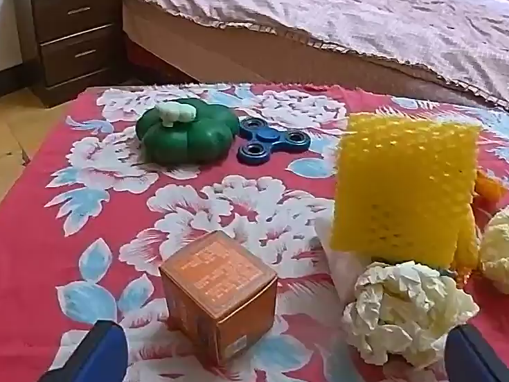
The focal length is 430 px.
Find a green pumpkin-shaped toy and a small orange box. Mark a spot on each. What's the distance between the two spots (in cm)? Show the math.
Green pumpkin-shaped toy: pixel (187, 133), depth ≈ 35.3 cm
Small orange box: pixel (219, 296), depth ≈ 20.2 cm
Difference in the image plane ≈ 11.9 cm
Depth difference = 35.3 - 20.2 = 15.1 cm
Distance = sqrt(difference in the image plane^2 + depth difference^2) = sqrt(11.9^2 + 15.1^2) = 19.2 cm
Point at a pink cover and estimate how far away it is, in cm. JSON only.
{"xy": [363, 28], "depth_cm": 102.2}
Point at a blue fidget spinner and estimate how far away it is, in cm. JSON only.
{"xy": [273, 142], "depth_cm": 39.0}
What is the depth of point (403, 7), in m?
1.31
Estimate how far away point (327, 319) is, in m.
0.25
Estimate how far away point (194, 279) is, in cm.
20.9
